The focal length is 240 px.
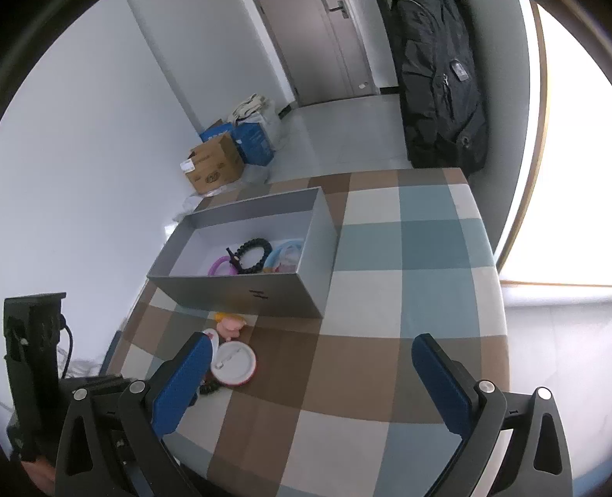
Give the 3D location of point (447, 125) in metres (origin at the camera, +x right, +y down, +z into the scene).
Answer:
(0.249, -0.226, 0.333)

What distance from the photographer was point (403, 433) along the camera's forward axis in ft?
0.363

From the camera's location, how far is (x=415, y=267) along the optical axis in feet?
0.637

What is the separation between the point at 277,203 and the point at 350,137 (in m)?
1.385

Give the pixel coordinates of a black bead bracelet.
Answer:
[254, 254]

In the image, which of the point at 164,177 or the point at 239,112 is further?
the point at 239,112

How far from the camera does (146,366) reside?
21.2cm

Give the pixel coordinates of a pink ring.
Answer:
(221, 265)

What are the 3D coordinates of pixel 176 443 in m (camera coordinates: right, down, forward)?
(-0.123, 0.176, 0.141)

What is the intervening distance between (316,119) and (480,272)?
2056 millimetres

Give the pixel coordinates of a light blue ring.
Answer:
(286, 250)

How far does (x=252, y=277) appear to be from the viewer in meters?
0.165

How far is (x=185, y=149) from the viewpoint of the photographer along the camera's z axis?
115.0 cm

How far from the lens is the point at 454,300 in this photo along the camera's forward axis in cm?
16.0

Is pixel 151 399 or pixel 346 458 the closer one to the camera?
pixel 151 399

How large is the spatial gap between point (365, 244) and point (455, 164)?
0.306 metres

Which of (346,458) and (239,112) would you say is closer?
(346,458)

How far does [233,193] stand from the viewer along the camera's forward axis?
40.5 cm

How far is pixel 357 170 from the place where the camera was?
1.115 m
